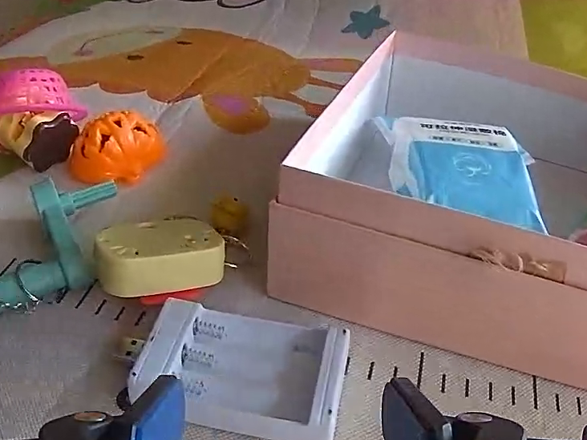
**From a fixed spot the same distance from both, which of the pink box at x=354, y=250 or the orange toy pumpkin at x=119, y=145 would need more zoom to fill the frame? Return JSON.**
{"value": "the orange toy pumpkin"}

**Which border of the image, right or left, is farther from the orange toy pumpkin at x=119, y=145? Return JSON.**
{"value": "right"}

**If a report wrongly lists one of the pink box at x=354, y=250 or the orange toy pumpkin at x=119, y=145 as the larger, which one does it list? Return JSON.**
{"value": "the orange toy pumpkin"}

